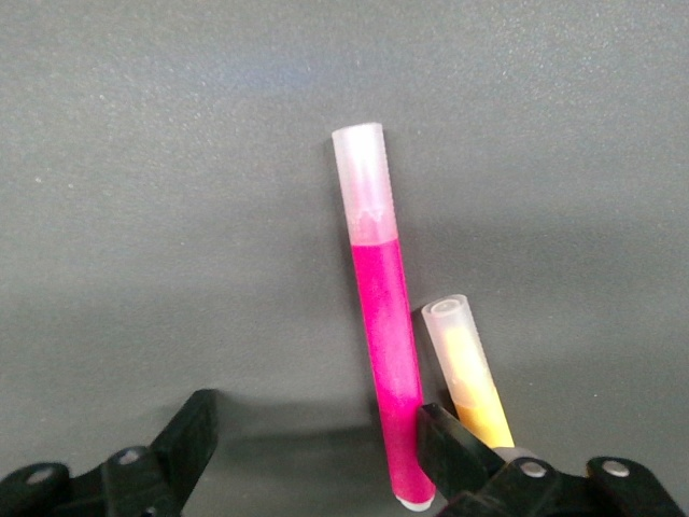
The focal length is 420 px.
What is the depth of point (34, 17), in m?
0.12
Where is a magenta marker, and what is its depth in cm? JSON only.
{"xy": [383, 323], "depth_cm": 13.0}
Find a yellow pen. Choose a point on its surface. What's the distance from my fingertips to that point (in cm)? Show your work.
Where the fingertips would meet: pixel (321, 421), depth ≈ 16.4 cm
Yellow pen: pixel (469, 373), depth ≈ 13.6 cm
Forward = object depth − fingertip depth = 13.6 − 16.4 = -2.8 cm
Right of the fingertips ≈ 5.0 cm
Down from the fingertips ≈ -2.6 cm
Total distance = √(forward² + right² + down²) = √((-2.8)² + 5.0² + (-2.6)²) = 6.3 cm
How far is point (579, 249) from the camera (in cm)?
14.1
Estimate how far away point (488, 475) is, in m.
0.10
